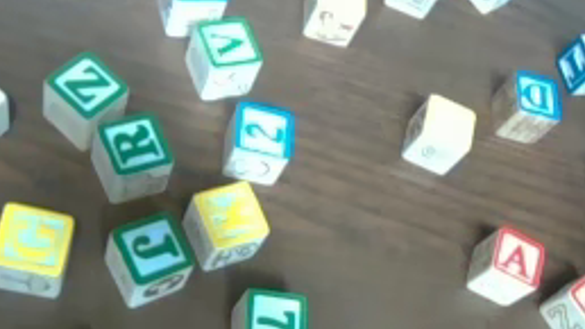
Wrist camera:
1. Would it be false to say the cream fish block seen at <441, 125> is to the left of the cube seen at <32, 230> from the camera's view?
Yes
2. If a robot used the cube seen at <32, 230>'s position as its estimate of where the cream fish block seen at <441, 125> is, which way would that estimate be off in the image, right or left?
Left
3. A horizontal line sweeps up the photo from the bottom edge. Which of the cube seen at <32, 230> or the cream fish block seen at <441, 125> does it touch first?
The cube
